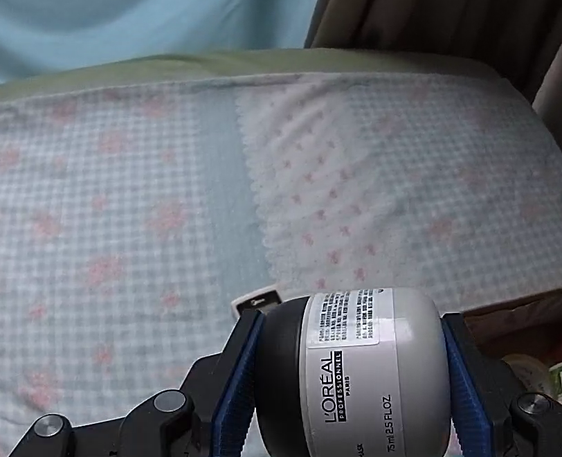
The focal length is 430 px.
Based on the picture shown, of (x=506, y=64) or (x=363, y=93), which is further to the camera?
(x=506, y=64)

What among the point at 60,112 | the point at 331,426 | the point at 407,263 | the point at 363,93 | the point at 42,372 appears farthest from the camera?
the point at 363,93

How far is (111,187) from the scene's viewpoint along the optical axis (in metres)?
0.537

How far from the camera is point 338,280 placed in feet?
1.626

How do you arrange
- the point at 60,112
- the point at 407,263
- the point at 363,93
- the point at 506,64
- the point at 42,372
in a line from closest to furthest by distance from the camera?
the point at 42,372, the point at 407,263, the point at 60,112, the point at 363,93, the point at 506,64

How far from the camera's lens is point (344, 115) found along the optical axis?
654 millimetres

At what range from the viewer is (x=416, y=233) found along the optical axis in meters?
0.538

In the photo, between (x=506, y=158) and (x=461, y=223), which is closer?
(x=461, y=223)

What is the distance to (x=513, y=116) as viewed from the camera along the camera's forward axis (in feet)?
2.318

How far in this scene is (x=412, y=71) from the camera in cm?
74.1

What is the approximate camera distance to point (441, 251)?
0.523m

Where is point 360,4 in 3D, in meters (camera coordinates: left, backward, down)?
(-0.142, -0.738, -0.435)

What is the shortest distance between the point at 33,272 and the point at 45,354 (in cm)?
10.7

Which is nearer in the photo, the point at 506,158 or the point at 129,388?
the point at 129,388

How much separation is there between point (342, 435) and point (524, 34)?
99.5 cm

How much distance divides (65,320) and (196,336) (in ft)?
0.507

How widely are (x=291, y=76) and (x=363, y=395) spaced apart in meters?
0.659

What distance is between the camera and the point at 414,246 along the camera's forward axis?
0.526 m

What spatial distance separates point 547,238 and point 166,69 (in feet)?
2.204

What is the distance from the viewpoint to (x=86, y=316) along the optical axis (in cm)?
43.9

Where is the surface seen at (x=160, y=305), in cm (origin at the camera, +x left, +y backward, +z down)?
(13.5, -46.0, 8.4)

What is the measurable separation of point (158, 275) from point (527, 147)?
63.5 cm

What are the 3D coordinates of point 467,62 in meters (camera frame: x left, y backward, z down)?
(-0.395, -0.815, -0.363)
